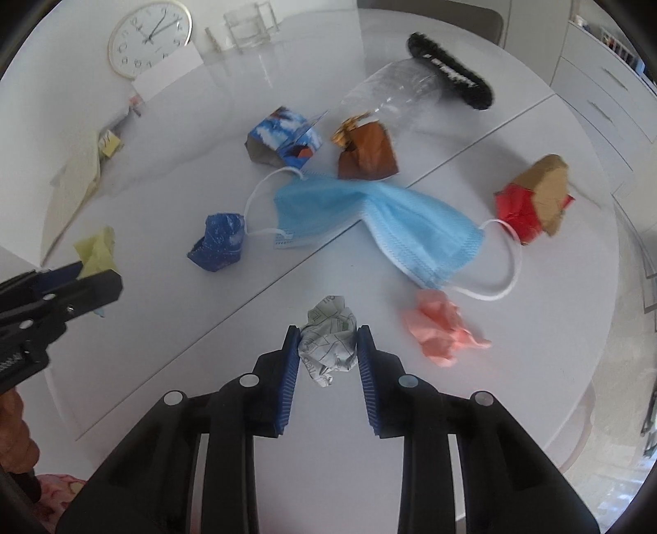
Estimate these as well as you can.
What's the depth to the point at 182,283, in cm? Roughly is fine.

Estimated at 20 cm.

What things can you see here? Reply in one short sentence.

I can see a face mask, crumpled wrappers and paper, a clear plastic bottle, a black object, a clock and some drawers.

What distance is there between the blue face mask at 369,222 and the crumpled white printed paper ball at 328,341, in cm? Roughly is fine.

Best guess: 7 cm.

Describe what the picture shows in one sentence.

My black gripper is closing around a crumpled piece of printed paper on a white table scattered with litter, while another gripper at the left is near a yellowish crumpled piece.

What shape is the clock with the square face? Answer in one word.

Round

